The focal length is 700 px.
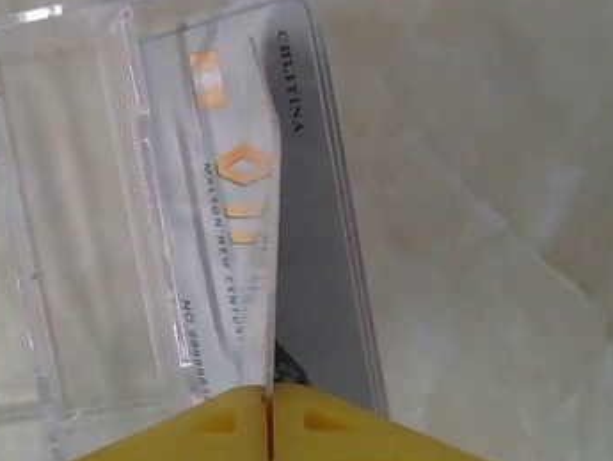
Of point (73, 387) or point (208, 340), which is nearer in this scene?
point (208, 340)

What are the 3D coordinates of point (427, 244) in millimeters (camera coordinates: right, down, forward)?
(33, 3, 194)

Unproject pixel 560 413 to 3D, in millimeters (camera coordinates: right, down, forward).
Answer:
(71, 51, 205)

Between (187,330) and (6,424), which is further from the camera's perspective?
(6,424)

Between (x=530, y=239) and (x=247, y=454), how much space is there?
139 millimetres

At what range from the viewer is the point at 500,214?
19.3cm

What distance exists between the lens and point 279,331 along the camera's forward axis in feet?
0.438

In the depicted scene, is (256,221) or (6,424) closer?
(256,221)

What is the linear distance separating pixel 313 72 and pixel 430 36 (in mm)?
76

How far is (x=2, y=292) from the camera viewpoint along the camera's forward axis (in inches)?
7.58

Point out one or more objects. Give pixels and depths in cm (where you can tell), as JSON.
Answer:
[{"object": "credit card", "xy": [306, 242], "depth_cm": 12.7}, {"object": "clear tray", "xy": [31, 258]}]

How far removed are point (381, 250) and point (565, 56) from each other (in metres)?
0.071

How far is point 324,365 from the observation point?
0.439 feet

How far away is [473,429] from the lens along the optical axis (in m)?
0.205

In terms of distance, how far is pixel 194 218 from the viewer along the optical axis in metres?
0.147

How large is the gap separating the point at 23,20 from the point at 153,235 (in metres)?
0.068

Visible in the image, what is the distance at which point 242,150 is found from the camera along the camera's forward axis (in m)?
0.131

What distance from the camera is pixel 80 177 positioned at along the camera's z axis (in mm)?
187
